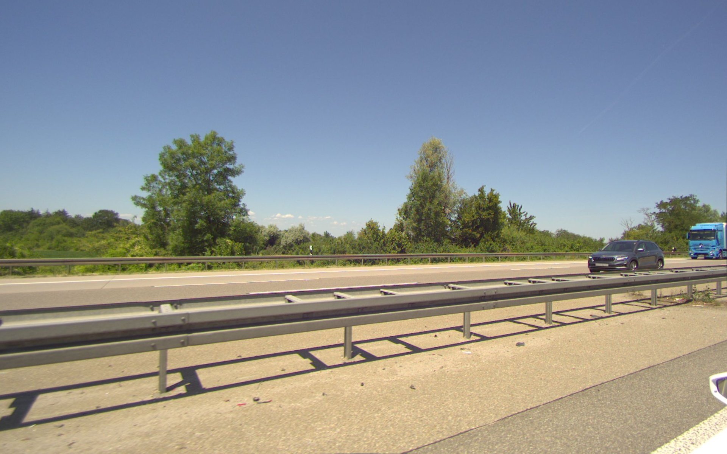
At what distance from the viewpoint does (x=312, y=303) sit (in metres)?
3.86

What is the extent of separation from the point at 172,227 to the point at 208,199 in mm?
5962

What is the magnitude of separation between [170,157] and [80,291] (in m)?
17.3

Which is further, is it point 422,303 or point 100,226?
point 100,226

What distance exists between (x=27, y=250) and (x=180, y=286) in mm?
13812

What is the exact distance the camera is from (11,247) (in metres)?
19.2

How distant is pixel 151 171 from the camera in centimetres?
2998

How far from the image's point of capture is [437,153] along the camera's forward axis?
3954 cm

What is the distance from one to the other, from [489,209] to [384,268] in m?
19.1

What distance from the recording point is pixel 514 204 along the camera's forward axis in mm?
50239

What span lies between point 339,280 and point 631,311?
8653 mm

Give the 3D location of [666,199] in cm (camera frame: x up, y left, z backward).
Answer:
(515, -5323, -6618)

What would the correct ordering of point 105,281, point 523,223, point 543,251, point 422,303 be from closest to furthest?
point 422,303 → point 105,281 → point 543,251 → point 523,223

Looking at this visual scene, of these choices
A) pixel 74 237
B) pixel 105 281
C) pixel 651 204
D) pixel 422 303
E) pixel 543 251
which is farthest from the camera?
pixel 651 204

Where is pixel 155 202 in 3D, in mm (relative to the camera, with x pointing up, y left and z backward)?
(2044, 16231, -28752)

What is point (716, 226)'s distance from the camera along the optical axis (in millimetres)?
42229

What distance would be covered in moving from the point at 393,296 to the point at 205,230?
24.2 meters

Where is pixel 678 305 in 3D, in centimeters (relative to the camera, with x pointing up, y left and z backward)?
(-161, -695, -829)

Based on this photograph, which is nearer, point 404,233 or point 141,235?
point 141,235

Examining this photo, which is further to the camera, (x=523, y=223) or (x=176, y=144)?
(x=523, y=223)

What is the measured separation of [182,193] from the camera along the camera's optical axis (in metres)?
24.6

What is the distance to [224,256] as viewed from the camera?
68.2ft

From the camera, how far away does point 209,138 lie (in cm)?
2766
